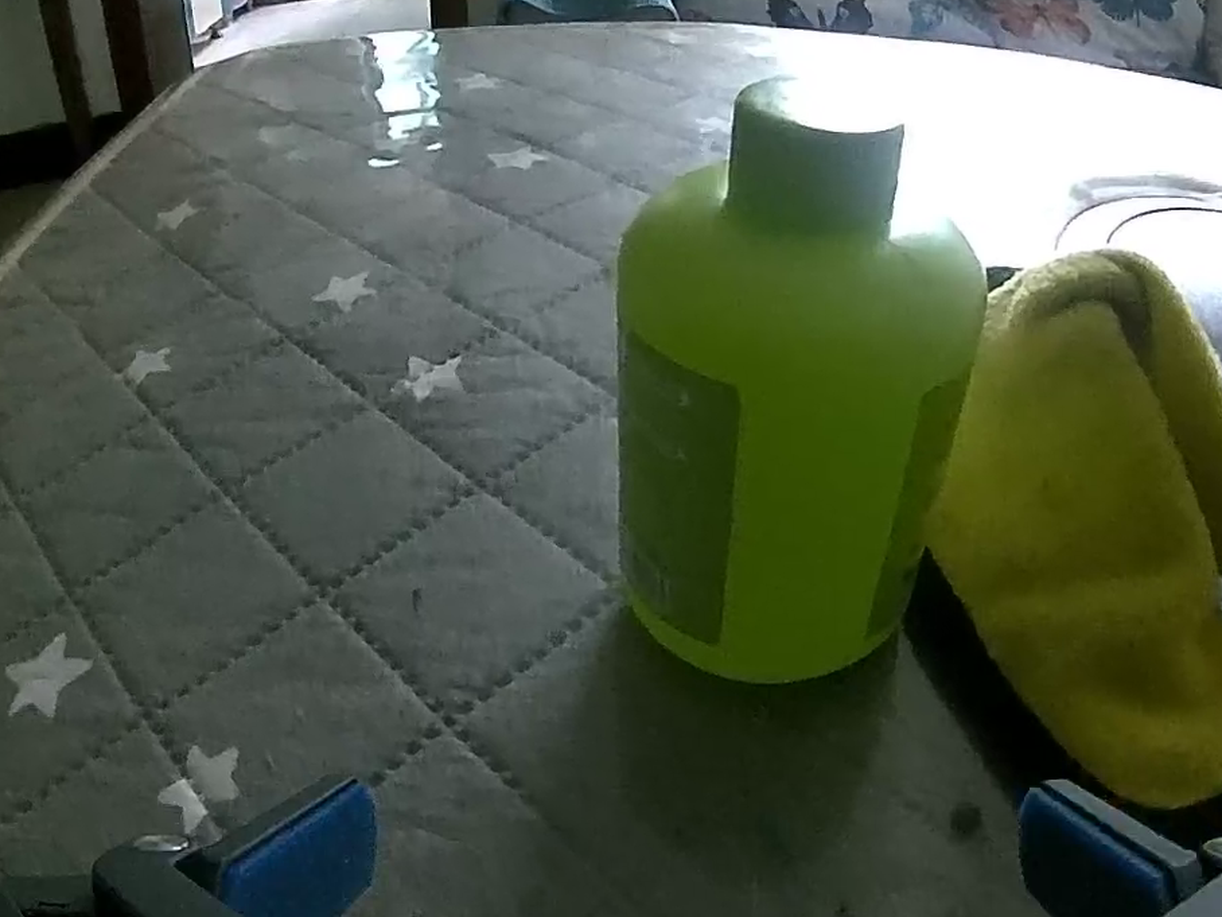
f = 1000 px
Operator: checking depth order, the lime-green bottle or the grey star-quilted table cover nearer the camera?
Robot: The lime-green bottle
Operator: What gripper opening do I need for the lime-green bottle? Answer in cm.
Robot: Approximately 5.9 centimeters
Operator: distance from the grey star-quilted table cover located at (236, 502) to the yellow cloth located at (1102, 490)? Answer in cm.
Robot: Approximately 21.9 centimeters
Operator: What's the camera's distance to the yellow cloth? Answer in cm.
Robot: Approximately 20.6 centimeters
